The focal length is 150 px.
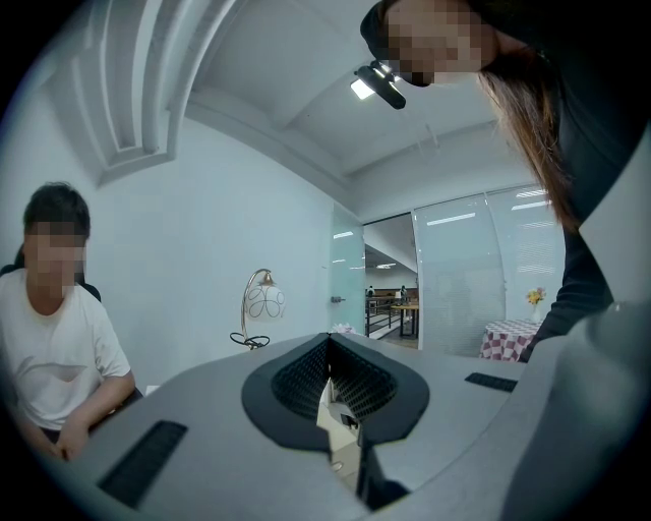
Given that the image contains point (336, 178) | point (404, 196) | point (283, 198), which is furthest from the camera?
point (336, 178)

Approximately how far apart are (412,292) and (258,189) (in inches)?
114.59

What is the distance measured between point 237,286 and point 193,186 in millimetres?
869

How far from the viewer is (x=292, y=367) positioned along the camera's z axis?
0.066 meters

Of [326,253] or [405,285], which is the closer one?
[326,253]

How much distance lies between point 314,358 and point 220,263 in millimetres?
1239

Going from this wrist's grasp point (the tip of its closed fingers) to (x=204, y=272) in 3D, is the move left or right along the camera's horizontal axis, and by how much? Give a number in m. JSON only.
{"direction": "left", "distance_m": 0.896}

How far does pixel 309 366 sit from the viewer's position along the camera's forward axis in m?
0.078

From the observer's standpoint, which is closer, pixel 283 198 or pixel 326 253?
pixel 283 198

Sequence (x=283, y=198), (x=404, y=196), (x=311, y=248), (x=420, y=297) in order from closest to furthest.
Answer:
(x=283, y=198)
(x=311, y=248)
(x=420, y=297)
(x=404, y=196)

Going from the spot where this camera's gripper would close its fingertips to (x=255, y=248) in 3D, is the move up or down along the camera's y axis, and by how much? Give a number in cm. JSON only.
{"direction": "up", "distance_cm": 15.0}

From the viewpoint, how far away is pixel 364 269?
2.598m

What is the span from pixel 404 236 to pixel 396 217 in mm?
442

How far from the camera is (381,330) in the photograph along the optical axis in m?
3.743

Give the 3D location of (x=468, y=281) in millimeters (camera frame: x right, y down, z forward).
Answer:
(1782, 273, 1534)

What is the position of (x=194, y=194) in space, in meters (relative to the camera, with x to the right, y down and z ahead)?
(-1.020, -0.500, 0.903)

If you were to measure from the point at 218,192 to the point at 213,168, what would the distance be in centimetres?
24.3

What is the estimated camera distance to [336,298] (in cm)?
188.1

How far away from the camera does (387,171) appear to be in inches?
98.68

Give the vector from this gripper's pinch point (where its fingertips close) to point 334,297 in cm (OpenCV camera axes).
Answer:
(6.9, 42.0, 176.9)

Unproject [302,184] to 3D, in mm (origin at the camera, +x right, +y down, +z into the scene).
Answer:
(-315, -937, 1778)

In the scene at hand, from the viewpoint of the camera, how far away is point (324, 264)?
6.213ft

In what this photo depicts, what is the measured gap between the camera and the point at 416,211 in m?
2.109

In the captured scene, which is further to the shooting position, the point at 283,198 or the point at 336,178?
the point at 336,178

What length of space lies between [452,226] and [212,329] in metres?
2.851

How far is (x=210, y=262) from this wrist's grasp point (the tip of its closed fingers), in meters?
1.224

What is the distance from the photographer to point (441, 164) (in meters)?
1.851
